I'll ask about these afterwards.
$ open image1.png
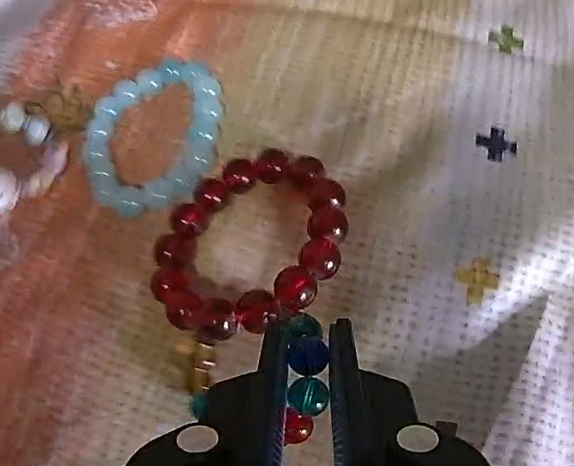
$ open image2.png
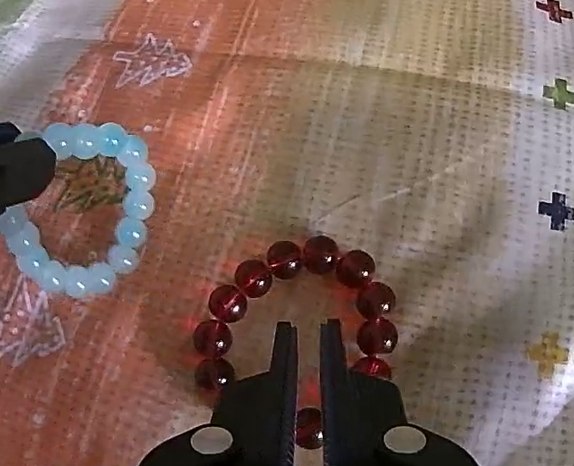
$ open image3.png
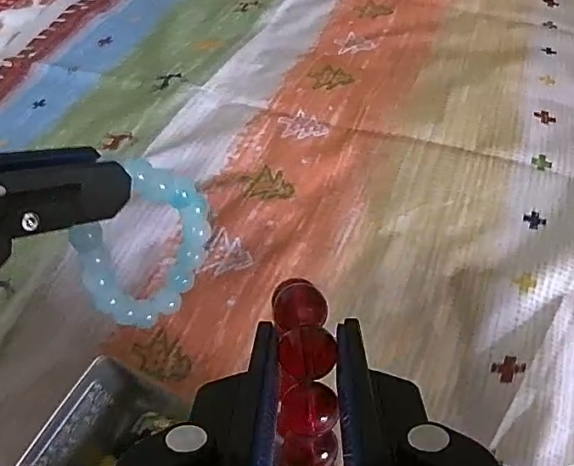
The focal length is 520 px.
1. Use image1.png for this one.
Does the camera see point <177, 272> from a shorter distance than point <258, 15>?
Yep
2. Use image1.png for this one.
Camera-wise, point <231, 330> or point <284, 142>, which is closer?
Point <231, 330>
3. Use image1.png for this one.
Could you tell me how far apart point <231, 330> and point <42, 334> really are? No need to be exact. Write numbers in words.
Seven centimetres
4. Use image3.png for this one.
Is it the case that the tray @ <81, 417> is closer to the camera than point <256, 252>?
Yep
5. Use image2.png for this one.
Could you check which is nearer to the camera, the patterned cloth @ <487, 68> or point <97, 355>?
Point <97, 355>
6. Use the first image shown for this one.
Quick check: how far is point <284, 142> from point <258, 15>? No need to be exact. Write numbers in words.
Seven centimetres
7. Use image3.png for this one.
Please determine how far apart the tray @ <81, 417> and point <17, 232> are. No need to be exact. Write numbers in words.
Fourteen centimetres
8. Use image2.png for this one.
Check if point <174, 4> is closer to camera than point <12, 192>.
Nope
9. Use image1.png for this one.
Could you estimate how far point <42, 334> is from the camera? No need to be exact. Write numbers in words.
Eighteen centimetres
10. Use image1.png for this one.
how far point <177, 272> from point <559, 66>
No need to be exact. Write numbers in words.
Eighteen centimetres
